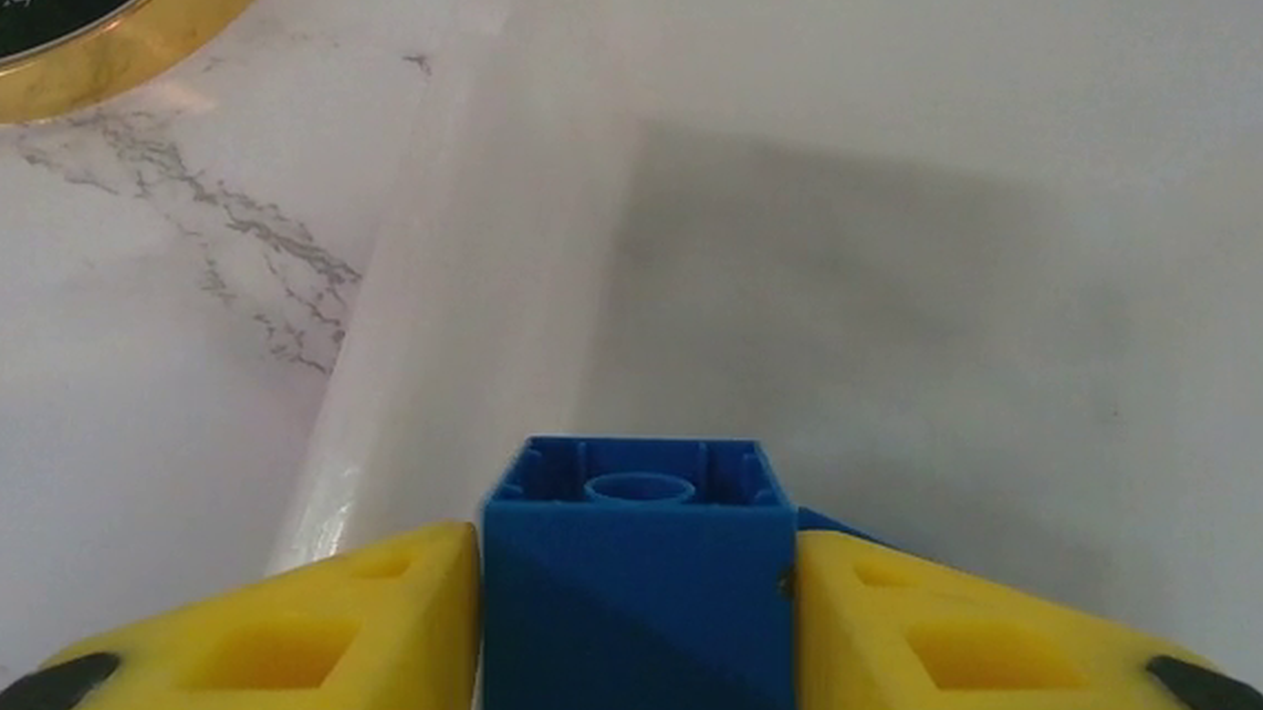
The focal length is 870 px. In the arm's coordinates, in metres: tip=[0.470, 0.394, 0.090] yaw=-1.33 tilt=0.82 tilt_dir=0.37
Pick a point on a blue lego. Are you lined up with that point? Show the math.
Blue lego: pixel (638, 556)
Spot straight below the gripper: (635, 573)
Error right in the picture ≈ 0.001 m
Error up in the picture ≈ 0.002 m
Picture right, in the arm's axes = (cos(yaw), sin(yaw)) = (cos(-1.33), sin(-1.33)) = (0.238, -0.971)
Picture up, in the arm's axes = (-sin(yaw), cos(yaw)) = (0.971, 0.238)
Move = error right × picture right + error up × picture up = 0.001 × (0.238, -0.971) + 0.002 × (0.971, 0.238) = (0.002, 0.000) m
New position = tip + move = (0.470, 0.394) + (0.002, 0.000) = (0.472, 0.394) m
Distance to move = √(0.002² + 0.000²) = 0.002 m
Lined up (within 0.02 m)? 0.002 < 0.02, so yes
